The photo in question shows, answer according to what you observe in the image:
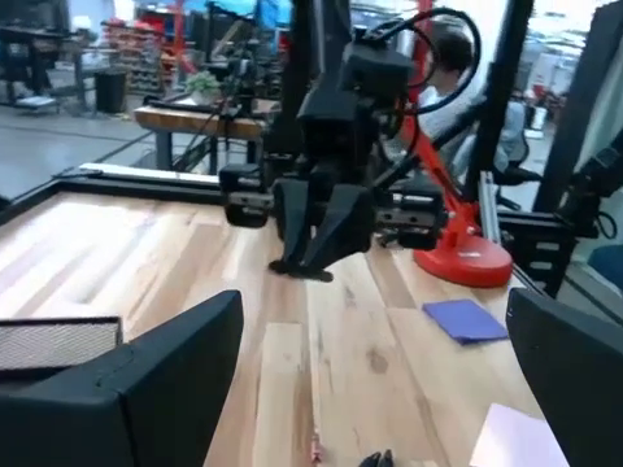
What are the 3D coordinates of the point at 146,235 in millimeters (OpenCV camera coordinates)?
(-235, 3, 620)

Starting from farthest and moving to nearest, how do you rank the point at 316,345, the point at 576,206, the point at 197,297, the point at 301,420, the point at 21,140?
1. the point at 21,140
2. the point at 576,206
3. the point at 197,297
4. the point at 316,345
5. the point at 301,420

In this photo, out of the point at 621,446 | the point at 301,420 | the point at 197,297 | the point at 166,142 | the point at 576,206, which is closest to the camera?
the point at 621,446

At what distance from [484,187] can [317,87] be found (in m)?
0.505

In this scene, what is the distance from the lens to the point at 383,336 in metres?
0.441

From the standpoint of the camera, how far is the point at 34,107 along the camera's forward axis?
5.148 m

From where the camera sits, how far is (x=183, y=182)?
80.4 cm

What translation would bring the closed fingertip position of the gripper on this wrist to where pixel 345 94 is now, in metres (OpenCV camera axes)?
(0.010, -0.134, 0.235)

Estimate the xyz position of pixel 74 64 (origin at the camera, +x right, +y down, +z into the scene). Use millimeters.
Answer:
(-2642, -1899, 4899)

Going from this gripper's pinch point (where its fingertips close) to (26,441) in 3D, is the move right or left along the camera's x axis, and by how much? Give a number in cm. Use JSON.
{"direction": "left", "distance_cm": 4.7}

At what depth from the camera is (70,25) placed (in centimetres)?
470.5

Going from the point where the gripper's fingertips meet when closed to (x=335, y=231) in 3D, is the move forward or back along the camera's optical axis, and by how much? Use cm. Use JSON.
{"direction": "forward", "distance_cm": 19.8}

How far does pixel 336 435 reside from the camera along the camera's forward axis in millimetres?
318

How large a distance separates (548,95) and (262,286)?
161.11 inches

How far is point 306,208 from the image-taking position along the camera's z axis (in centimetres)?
33.0

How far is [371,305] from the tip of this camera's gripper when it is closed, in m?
0.400

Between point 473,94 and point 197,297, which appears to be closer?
point 197,297

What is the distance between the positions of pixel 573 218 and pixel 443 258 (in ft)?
1.320

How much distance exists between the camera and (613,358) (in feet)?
0.221

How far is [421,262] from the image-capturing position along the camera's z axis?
0.611m

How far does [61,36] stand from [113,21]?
58.3cm

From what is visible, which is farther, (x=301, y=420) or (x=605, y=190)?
(x=605, y=190)

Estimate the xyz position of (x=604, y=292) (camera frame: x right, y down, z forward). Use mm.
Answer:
(1615, 326, 2182)

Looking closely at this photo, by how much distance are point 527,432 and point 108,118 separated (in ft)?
19.112

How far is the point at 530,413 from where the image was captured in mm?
355

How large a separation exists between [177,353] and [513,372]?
0.418 metres

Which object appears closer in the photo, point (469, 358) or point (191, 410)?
point (191, 410)
